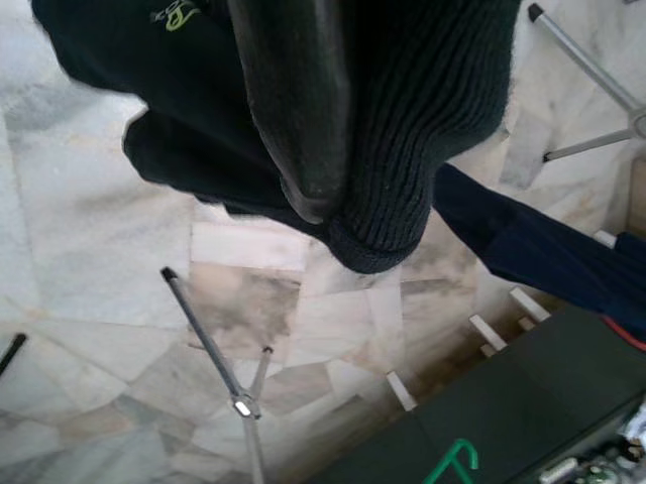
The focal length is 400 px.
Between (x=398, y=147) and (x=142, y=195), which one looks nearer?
(x=398, y=147)

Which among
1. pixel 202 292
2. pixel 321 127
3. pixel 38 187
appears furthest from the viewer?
pixel 202 292

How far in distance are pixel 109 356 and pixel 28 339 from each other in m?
0.19

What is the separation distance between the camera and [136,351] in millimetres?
1078

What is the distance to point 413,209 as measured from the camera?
76mm

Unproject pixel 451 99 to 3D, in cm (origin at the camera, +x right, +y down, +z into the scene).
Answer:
(2.0, -2.3, 6.4)

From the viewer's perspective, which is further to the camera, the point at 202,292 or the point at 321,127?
the point at 202,292

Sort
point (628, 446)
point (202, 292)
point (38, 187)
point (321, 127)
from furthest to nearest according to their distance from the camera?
1. point (628, 446)
2. point (202, 292)
3. point (38, 187)
4. point (321, 127)

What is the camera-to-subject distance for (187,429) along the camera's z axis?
1.33 metres

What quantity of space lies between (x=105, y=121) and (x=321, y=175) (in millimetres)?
834

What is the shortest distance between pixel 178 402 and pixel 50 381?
1.175ft

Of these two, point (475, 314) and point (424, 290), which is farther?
point (475, 314)

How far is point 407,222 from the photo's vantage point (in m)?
0.08

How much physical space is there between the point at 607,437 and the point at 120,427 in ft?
4.71

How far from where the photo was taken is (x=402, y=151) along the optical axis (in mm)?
68

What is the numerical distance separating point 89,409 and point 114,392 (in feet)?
0.29

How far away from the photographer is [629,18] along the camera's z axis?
1.11 meters

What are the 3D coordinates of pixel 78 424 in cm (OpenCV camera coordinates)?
(-70.8, 50.4, 114.3)

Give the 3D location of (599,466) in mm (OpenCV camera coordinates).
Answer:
(860, 688, 1267)

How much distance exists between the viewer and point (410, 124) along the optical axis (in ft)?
0.21

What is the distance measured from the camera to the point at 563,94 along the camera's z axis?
115.1 cm

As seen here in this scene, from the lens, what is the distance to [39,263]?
0.86m

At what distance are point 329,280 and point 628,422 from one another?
951 mm
